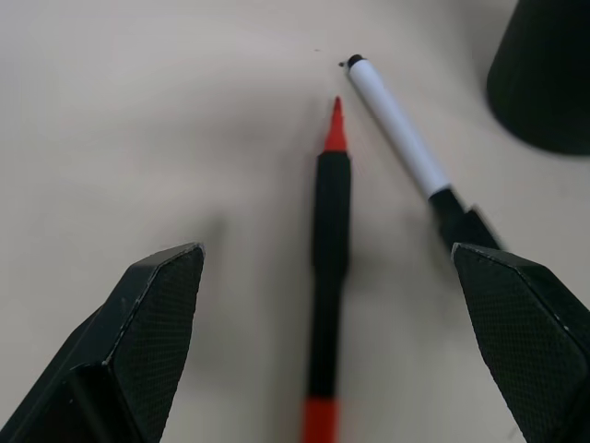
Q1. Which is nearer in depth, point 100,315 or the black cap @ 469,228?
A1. point 100,315

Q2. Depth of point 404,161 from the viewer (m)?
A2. 0.140

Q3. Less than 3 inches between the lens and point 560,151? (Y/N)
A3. N.

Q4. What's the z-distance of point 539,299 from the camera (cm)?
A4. 6.7

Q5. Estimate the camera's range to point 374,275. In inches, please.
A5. 4.8

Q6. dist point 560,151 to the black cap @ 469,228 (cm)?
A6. 5.9

